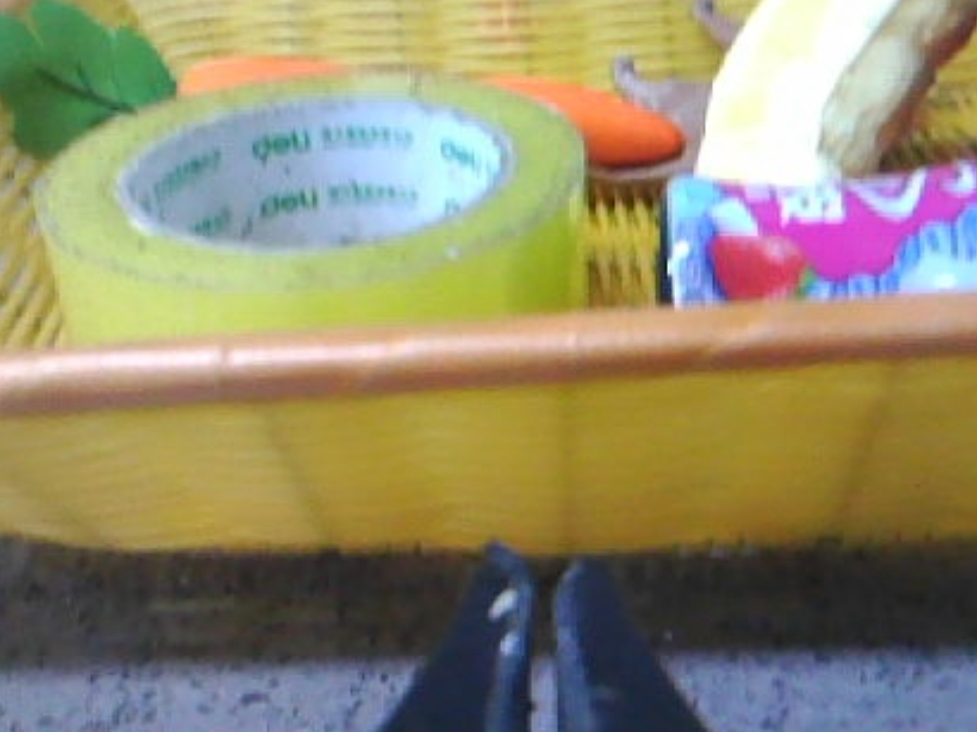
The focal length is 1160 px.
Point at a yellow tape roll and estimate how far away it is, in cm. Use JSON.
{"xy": [380, 196], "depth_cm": 28.8}
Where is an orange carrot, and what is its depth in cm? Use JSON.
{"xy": [627, 134], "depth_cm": 33.4}
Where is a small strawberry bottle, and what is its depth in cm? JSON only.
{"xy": [966, 225], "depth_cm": 21.2}
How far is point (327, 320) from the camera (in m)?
0.197
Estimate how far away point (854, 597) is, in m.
0.209
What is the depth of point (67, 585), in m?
0.220
